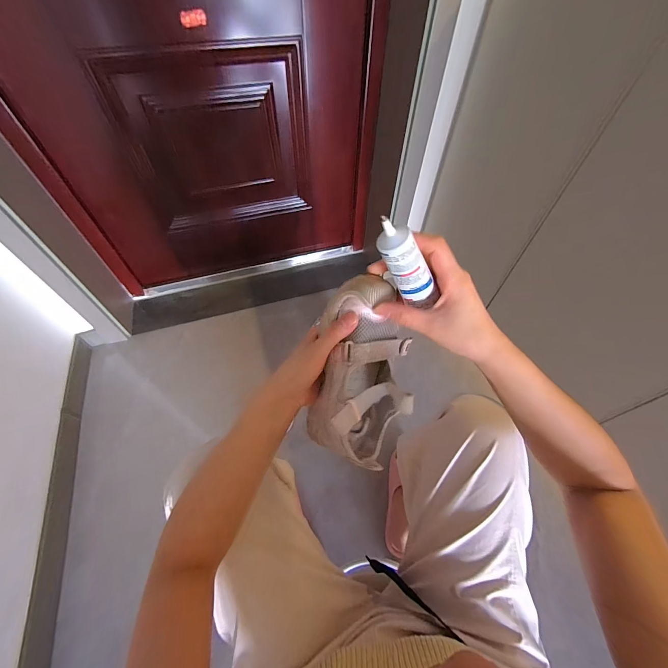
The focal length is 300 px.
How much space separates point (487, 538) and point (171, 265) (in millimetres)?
1268

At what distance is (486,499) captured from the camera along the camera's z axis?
16.95 inches

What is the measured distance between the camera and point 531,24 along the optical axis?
0.635m

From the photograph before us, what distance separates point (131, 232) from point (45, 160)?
1.010 ft

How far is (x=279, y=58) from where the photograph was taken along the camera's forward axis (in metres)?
0.803

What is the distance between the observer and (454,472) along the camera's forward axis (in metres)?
0.456

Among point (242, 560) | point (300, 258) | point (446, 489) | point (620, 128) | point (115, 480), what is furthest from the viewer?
point (300, 258)

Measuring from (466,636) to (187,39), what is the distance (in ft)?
4.275

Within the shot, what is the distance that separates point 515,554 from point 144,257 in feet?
4.401

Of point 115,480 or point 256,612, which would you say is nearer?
point 256,612

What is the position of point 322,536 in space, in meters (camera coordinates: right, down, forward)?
(-0.030, 0.540, 0.800)

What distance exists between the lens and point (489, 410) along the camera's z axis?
1.462ft

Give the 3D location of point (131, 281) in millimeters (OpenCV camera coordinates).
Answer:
(-762, -198, 1130)

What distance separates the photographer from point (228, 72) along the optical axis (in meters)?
0.813

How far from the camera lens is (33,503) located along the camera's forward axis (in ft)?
2.419

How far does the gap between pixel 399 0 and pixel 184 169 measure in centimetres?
73.4

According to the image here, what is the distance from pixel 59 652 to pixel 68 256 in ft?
3.128

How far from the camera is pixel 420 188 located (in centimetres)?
101.8

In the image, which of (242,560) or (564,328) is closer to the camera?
(242,560)

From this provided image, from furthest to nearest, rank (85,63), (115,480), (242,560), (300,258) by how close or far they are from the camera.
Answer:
(300,258) > (115,480) > (85,63) > (242,560)

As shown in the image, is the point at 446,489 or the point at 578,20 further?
the point at 578,20

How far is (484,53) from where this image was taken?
73.9 centimetres

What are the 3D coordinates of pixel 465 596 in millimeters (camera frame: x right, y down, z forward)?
(185, 371, 425)
